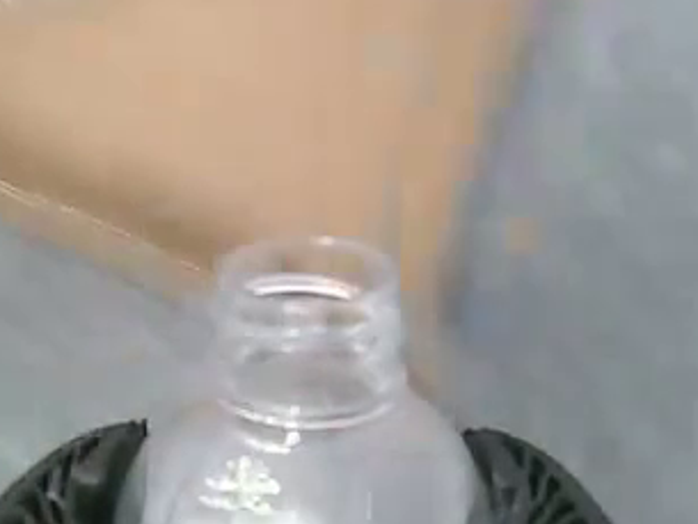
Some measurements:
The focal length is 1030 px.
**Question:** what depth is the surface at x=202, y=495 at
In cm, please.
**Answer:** About 12.0 centimetres from the camera.

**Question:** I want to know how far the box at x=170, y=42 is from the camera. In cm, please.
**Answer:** About 27.5 centimetres.

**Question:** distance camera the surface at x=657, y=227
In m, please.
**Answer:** 0.298 metres, roughly.

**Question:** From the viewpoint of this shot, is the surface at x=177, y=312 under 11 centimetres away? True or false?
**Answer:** false

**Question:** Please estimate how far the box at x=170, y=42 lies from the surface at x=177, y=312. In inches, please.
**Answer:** 2.8 inches

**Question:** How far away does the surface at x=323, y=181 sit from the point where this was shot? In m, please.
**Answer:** Around 0.280 metres.

